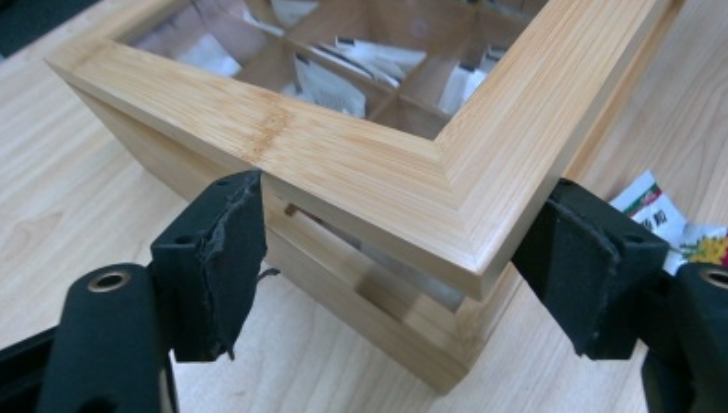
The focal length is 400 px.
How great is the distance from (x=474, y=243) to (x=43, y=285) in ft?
0.83

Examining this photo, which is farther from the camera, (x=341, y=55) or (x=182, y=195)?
(x=182, y=195)

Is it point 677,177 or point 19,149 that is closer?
point 677,177

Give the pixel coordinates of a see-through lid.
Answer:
(360, 160)

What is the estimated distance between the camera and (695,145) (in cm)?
23.6

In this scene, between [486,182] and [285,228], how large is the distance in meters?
0.08

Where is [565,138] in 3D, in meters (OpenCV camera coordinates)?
(0.043, -0.015, 0.086)

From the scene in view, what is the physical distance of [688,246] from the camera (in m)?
0.19

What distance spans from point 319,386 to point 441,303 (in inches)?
3.75

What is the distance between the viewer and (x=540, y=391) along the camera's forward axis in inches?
6.96

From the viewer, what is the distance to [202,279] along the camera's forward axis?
7.1cm

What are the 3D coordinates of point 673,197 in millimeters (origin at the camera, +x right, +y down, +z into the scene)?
(172, -5, 220)

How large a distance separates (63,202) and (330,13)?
0.20 m

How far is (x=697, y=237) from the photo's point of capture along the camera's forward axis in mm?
191

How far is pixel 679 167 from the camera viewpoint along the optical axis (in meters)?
0.23

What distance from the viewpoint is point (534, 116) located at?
3.58 inches

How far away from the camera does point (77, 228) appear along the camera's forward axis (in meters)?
0.24
